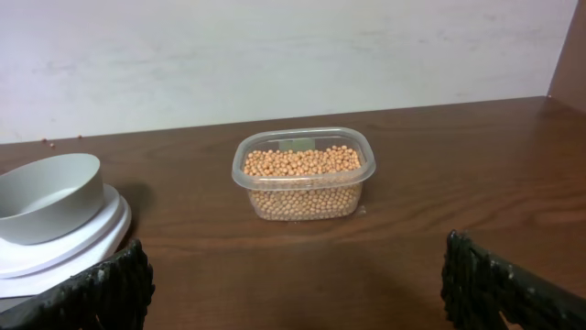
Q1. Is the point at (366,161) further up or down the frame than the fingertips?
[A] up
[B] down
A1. A

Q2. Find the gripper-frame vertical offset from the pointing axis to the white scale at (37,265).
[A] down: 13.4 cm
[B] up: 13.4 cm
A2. A

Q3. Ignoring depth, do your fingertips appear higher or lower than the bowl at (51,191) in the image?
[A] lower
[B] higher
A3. A

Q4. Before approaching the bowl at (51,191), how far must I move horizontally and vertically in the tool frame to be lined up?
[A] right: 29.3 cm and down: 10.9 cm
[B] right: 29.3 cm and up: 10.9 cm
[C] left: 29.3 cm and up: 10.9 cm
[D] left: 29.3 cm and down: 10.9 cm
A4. D

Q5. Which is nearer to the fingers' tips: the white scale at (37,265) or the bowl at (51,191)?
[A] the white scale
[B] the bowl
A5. A

